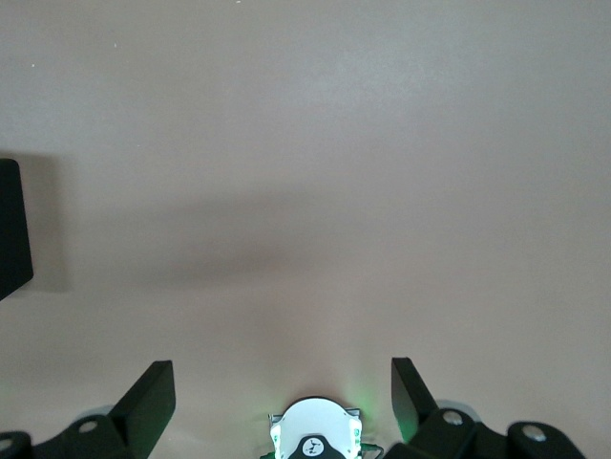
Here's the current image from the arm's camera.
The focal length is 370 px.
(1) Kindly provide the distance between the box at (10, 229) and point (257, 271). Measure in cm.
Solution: 41.8
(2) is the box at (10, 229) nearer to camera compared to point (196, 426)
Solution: Yes
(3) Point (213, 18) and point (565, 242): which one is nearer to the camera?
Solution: point (213, 18)
